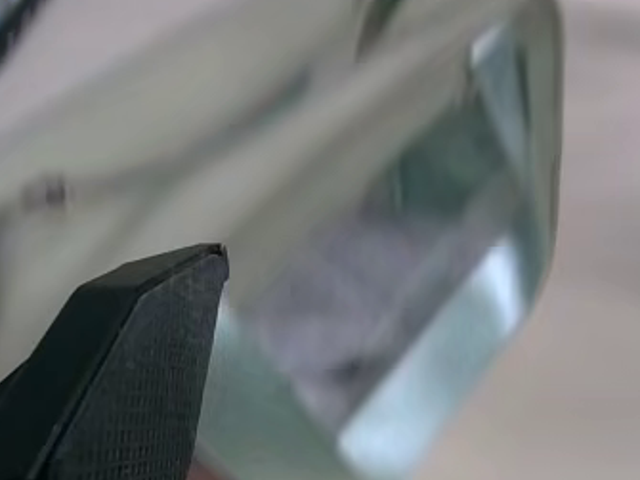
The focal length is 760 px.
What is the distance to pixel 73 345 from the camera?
0.07 m

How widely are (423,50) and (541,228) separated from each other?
0.09 meters

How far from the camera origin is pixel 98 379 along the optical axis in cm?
6.8

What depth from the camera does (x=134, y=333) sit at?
0.08 meters

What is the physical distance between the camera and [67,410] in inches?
2.54

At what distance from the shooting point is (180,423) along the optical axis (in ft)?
0.29

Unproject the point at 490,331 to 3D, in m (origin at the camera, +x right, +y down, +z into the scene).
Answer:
(0.058, 0.031, 0.254)

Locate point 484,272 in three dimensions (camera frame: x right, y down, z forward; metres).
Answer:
(0.055, 0.011, 0.247)

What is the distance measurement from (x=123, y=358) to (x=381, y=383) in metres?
0.15

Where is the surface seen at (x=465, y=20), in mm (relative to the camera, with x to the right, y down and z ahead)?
(44, -67, 225)

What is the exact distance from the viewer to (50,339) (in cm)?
7.5

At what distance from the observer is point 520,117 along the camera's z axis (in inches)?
9.62

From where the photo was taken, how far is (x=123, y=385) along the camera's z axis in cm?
7.3

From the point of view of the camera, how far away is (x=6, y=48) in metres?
0.52
